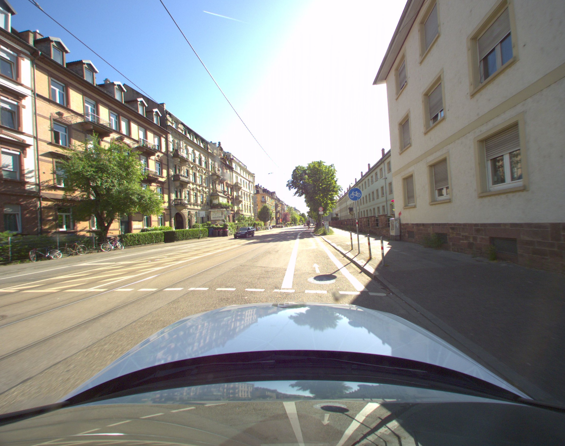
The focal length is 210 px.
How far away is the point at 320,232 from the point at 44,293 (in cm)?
2365

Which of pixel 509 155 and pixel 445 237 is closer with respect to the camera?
pixel 509 155

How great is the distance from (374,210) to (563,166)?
3694 cm

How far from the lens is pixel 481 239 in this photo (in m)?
6.31

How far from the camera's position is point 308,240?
1811cm

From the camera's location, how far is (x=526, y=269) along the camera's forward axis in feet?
16.0

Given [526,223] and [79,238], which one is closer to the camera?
[526,223]

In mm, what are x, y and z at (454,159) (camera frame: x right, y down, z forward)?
(5837, -2117, 7336)

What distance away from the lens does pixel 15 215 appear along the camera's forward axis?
1545 centimetres

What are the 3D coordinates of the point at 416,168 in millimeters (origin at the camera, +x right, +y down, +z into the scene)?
(6184, -2516, 10083)

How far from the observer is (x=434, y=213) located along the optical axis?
28.8 feet

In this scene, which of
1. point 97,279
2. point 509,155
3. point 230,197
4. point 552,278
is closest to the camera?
point 552,278

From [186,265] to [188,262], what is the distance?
0.88 meters

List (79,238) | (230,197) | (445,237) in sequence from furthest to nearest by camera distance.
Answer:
(230,197) → (79,238) → (445,237)

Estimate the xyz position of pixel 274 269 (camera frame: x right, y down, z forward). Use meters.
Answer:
(-0.41, 1.60, 7.18)

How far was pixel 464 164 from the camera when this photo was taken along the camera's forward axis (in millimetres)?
6870

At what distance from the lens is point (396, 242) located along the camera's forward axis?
11454mm

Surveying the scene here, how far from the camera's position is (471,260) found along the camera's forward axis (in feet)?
20.2

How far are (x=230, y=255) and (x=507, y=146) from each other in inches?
433

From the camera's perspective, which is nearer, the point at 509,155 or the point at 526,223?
the point at 526,223

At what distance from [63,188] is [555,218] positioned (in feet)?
92.7

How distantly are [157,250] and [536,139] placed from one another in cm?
2007

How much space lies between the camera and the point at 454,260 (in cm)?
636
